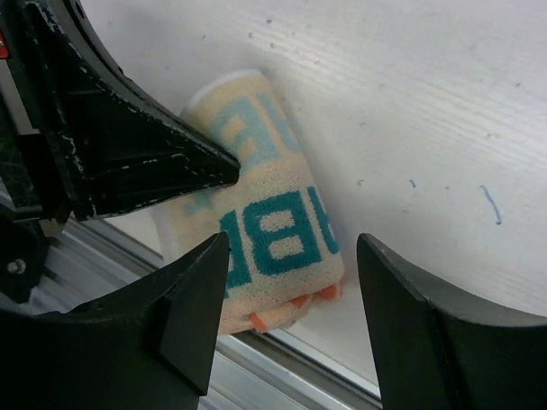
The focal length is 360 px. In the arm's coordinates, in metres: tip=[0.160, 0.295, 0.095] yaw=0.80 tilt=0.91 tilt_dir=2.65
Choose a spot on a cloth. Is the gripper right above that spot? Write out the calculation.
Cloth: at (285, 269)
Spot straight below the gripper: (323, 230)
Offset right in the picture ≈ -0.017 m
Offset up in the picture ≈ -0.020 m
Picture right, in the arm's axes = (cos(yaw), sin(yaw)) = (cos(0.80), sin(0.80)) = (0.697, 0.717)
Picture up, in the arm's axes = (-sin(yaw), cos(yaw)) = (-0.717, 0.697)
Move = offset right * picture right + offset up * picture up = -0.017 * (0.697, 0.717) + (-0.020) * (-0.717, 0.697) = (0.002, -0.026) m
New position = tip + move = (0.160, 0.295) + (0.002, -0.026) = (0.162, 0.269) m
Distance to move = sqrt(0.002^2 + (-0.026)^2) = 0.026 m
Lined up (within 0.02 m)? 0.026 >= 0.02, so no
